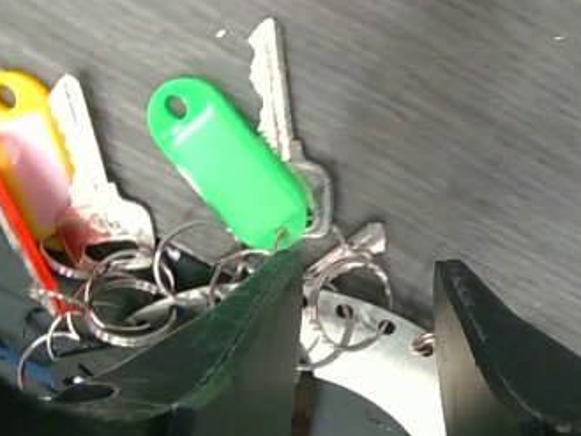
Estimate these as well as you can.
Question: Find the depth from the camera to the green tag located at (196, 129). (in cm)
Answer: 16.3 cm.

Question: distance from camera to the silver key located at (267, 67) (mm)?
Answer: 157 mm.

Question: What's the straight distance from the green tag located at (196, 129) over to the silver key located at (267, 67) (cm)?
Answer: 2.3 cm.

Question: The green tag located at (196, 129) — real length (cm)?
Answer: 4.8 cm.

